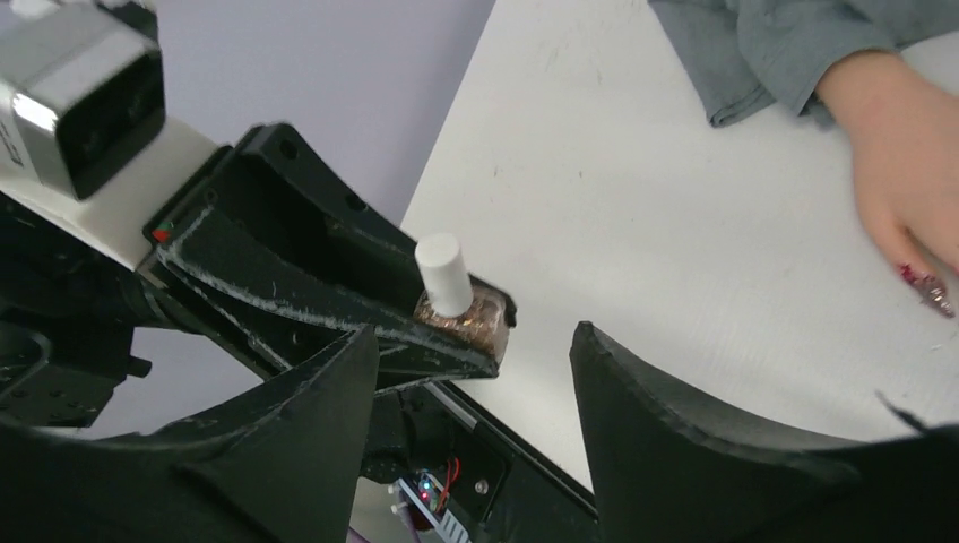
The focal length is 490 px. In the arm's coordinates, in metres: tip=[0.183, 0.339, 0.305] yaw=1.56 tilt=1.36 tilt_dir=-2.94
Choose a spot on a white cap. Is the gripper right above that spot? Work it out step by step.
White cap: pixel (445, 274)
Where the gripper would land: (769, 412)
Error right in the image ~ -0.012 m
Error up in the image ~ 0.023 m
Image right, in the arm's axes = (cos(yaw), sin(yaw)) = (cos(1.56), sin(1.56)) = (0.011, 1.000)
Image up, in the arm's axes = (-sin(yaw), cos(yaw)) = (-1.000, 0.011)
Move = error right * image right + error up * image up = -0.012 * (0.011, 1.000) + 0.023 * (-1.000, 0.011) = (-0.023, -0.012) m
New position = tip + move = (0.183, 0.339) + (-0.023, -0.012) = (0.160, 0.327) m
Distance to move = sqrt((-0.023)**2 + (-0.012)**2) = 0.026 m
Lined up (within 0.02 m)? 0.026 >= 0.02, so no
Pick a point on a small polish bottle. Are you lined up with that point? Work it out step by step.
Small polish bottle: pixel (460, 308)
Where the gripper would land: (769, 412)
Error right in the image ~ -0.023 m
Error up in the image ~ 0.018 m
Image right, in the arm's axes = (cos(yaw), sin(yaw)) = (cos(1.56), sin(1.56)) = (0.011, 1.000)
Image up, in the arm's axes = (-sin(yaw), cos(yaw)) = (-1.000, 0.011)
Move = error right * image right + error up * image up = -0.023 * (0.011, 1.000) + 0.018 * (-1.000, 0.011) = (-0.018, -0.023) m
New position = tip + move = (0.183, 0.339) + (-0.018, -0.023) = (0.165, 0.316) m
Distance to move = sqrt((-0.018)**2 + (-0.023)**2) = 0.029 m
Lined up (within 0.02 m)? 0.029 >= 0.02, so no
